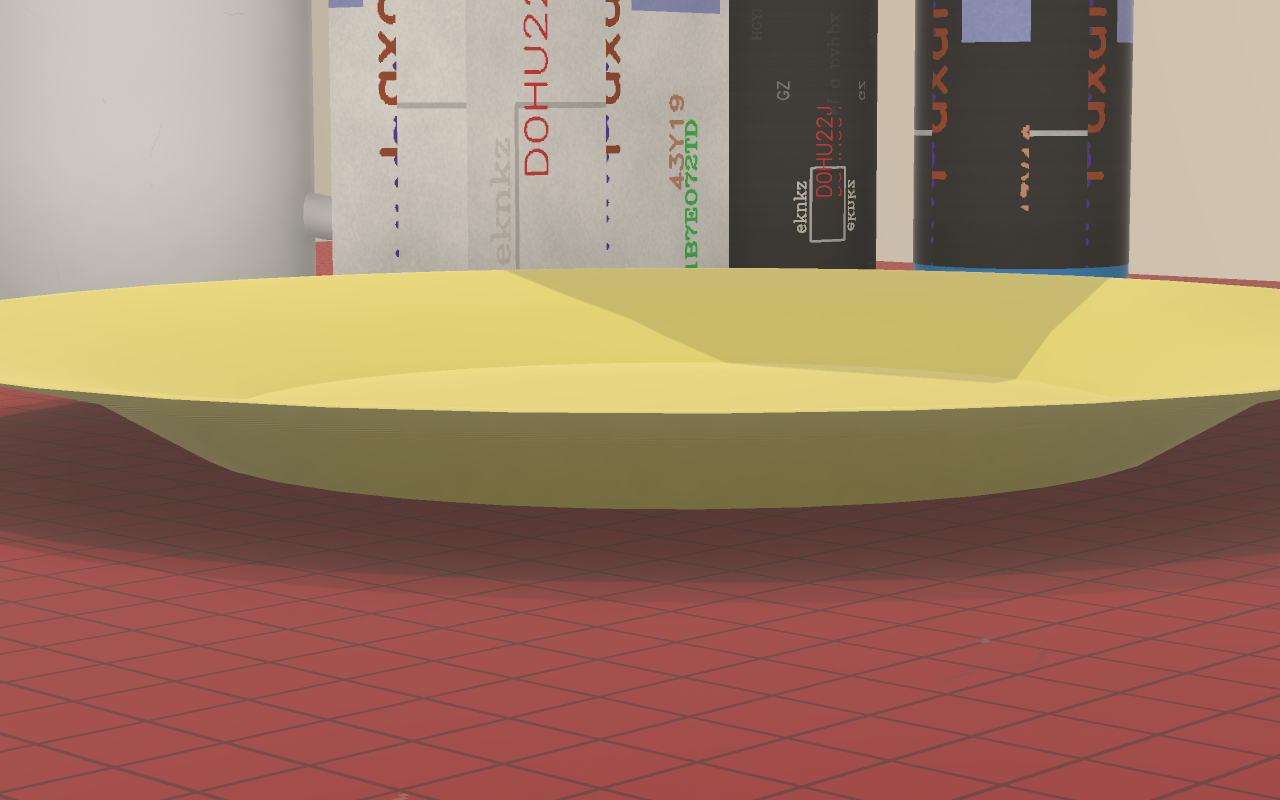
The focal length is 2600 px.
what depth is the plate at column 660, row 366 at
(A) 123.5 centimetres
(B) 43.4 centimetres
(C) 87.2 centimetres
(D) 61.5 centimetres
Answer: (B) 43.4 centimetres
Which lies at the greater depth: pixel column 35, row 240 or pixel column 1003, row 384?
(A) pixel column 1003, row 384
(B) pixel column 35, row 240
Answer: (B) pixel column 35, row 240
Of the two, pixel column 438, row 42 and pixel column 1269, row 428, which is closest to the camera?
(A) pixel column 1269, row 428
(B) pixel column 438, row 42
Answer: (A) pixel column 1269, row 428
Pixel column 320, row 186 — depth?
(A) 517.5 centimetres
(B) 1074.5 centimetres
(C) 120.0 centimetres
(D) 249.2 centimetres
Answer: (A) 517.5 centimetres
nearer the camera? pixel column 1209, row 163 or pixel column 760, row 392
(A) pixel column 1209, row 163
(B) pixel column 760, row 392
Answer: (B) pixel column 760, row 392
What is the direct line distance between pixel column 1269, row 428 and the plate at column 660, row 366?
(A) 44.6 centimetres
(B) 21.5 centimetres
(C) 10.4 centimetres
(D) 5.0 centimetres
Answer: (C) 10.4 centimetres
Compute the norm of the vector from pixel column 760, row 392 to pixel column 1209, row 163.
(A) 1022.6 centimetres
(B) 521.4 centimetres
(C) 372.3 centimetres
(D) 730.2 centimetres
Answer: (C) 372.3 centimetres
